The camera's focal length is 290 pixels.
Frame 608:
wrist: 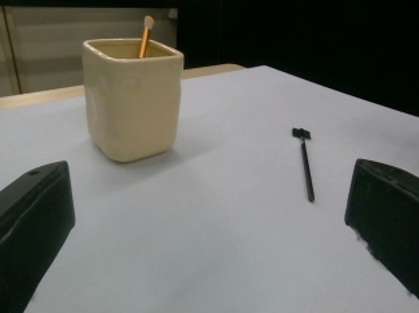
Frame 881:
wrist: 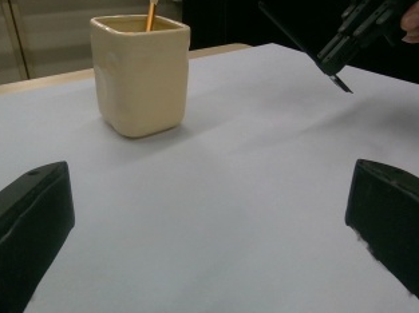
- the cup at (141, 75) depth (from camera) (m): 0.270
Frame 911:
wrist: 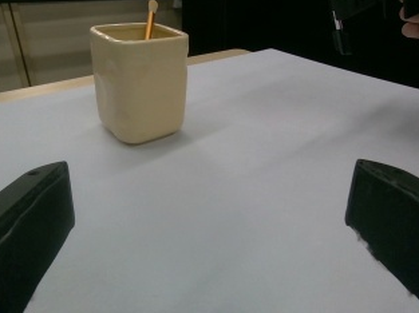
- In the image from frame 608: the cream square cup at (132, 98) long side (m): 0.136
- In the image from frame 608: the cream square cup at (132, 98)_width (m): 0.096
